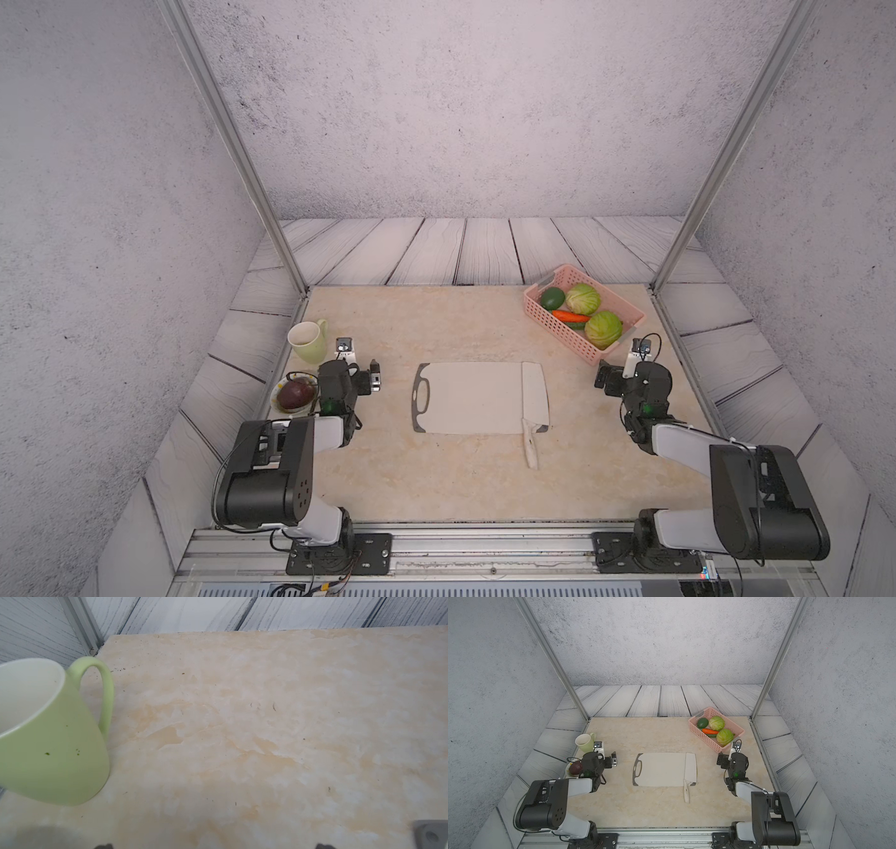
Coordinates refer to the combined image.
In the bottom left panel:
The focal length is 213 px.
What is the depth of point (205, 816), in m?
0.175
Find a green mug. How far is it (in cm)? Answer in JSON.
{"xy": [27, 743], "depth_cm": 12.0}
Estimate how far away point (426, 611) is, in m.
0.356
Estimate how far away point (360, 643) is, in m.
0.321
